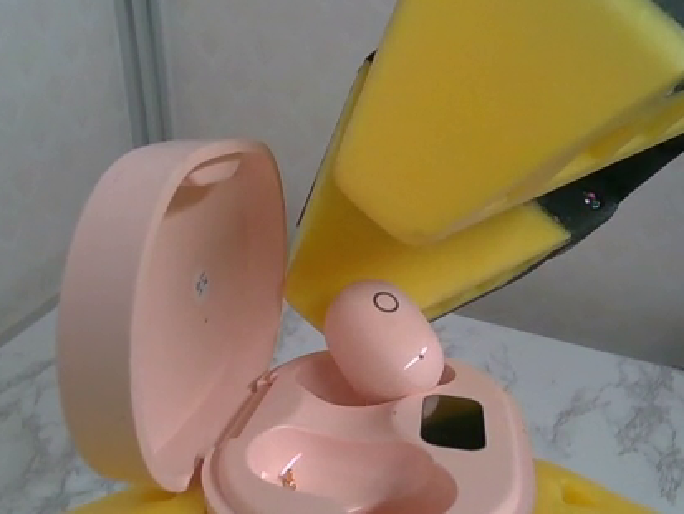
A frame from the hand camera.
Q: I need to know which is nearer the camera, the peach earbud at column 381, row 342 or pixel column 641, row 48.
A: Pixel column 641, row 48.
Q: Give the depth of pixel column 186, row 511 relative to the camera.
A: 2.8 inches.
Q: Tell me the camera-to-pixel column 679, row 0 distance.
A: 2.7 inches.
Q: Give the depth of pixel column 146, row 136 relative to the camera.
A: 32.0 inches.
